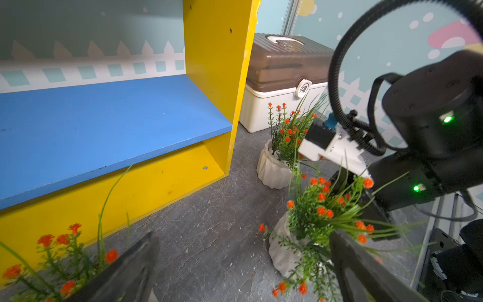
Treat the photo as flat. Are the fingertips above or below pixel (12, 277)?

Above

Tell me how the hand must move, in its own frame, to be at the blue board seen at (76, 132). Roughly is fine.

Left by 9 in, then up by 0 in, then forward by 6 in

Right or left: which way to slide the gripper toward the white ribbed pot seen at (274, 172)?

Right

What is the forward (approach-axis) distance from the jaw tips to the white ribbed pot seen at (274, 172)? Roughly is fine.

10 in

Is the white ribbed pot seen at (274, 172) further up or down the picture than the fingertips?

Up

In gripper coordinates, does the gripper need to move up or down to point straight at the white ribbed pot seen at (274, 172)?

Down

